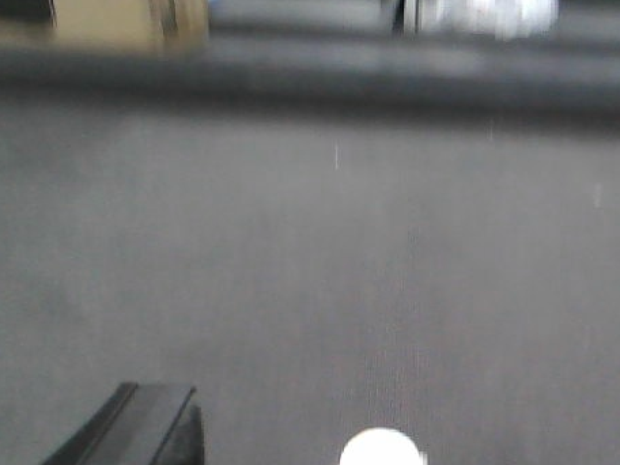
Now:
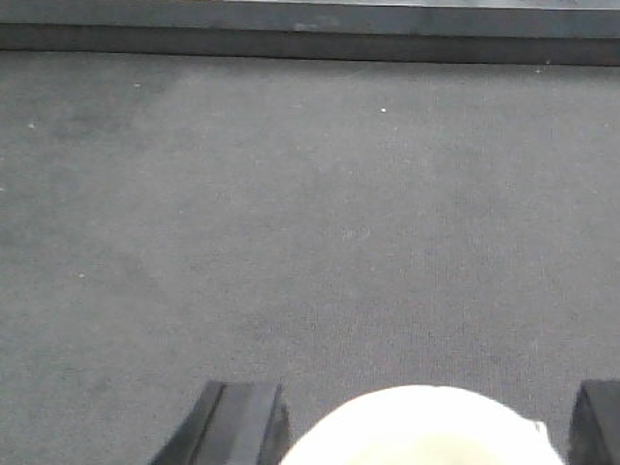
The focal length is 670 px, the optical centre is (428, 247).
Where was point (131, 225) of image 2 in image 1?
[59, 262]
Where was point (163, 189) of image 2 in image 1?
[99, 229]
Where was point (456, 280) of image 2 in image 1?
[406, 317]
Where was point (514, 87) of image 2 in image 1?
[467, 144]
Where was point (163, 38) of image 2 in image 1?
[114, 92]
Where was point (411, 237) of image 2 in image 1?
[360, 276]
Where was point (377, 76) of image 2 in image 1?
[331, 132]
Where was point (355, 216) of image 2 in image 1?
[302, 256]
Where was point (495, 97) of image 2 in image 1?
[448, 152]
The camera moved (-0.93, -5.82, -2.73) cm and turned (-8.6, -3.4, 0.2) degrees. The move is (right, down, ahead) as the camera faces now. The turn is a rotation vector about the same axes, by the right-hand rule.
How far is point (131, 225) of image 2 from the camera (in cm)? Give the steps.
In image 1: (59, 262)
Lens distortion: small
With the camera's turn undone = (59, 262) rotated by (8.6, 3.4, -0.2) degrees = (107, 163)
Parallax in y = 163 - 225 = -62 px
Pixels from centre = 163 - 247 = -84 px
Depth = (focal length * move down - pixels from centre * move ahead) / parallax = (670 * (-5.82) - (-84) * (-2.73)) / (-62) = (-3899.4 - 229.32) / (-62) = -4128.72 / (-62) = 66.6 cm
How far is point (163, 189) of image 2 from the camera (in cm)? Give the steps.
In image 1: (99, 229)
Lens distortion: small
With the camera's turn undone = (99, 229) rotated by (8.6, 3.4, -0.2) degrees = (142, 130)
Parallax in y = 130 - 189 = -59 px
Pixels from centre = 130 - 247 = -117 px
Depth = (focal length * move down - pixels from centre * move ahead) / parallax = (670 * (-5.82) - (-117) * (-2.73)) / (-59) = (-3899.4 - 319.41) / (-59) = -4218.81 / (-59) = 71.5 cm
